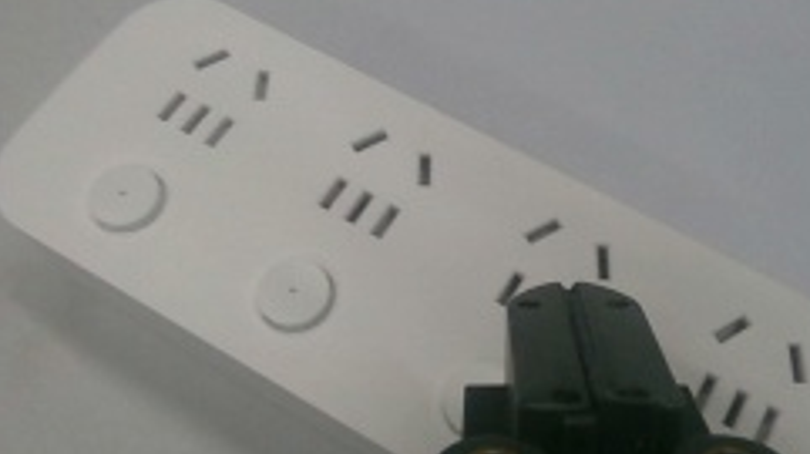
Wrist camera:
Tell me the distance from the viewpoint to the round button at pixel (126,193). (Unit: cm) 14.8
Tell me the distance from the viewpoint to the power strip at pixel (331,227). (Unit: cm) 14.8
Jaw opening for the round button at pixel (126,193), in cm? 1.5
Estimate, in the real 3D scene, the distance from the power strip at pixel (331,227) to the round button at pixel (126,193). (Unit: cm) 4.2
